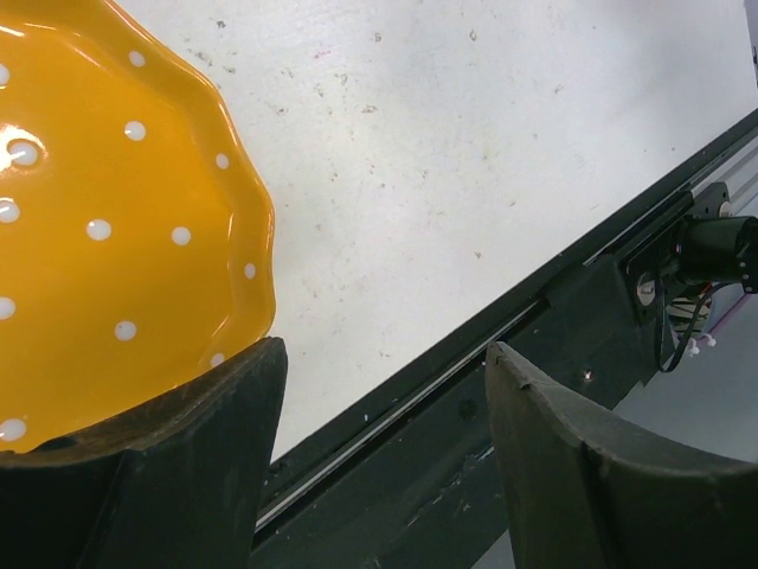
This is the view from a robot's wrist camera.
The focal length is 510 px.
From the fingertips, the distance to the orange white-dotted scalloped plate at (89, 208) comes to one hundred thirty-one millimetres.
